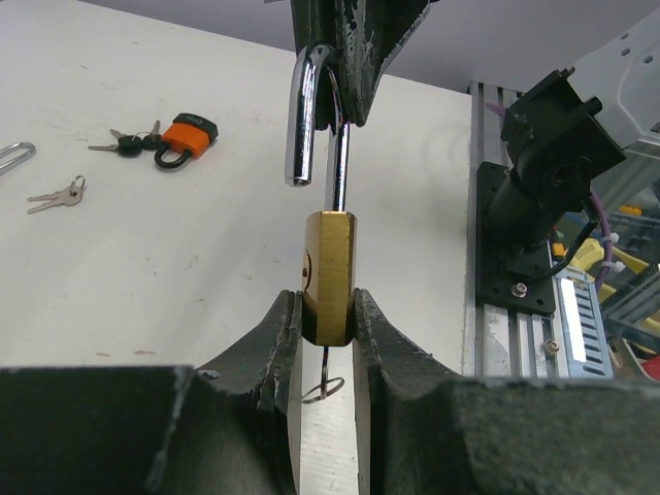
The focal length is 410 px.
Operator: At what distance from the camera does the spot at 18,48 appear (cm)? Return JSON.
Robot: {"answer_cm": 51.4}
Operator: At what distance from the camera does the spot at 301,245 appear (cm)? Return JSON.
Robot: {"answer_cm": 37.0}
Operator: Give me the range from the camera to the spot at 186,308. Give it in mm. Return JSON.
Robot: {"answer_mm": 317}
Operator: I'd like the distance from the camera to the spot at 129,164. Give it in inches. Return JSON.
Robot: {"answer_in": 16.1}
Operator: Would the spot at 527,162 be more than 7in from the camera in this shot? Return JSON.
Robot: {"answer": true}
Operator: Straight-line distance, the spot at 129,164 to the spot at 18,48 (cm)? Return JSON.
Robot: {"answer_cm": 28.0}
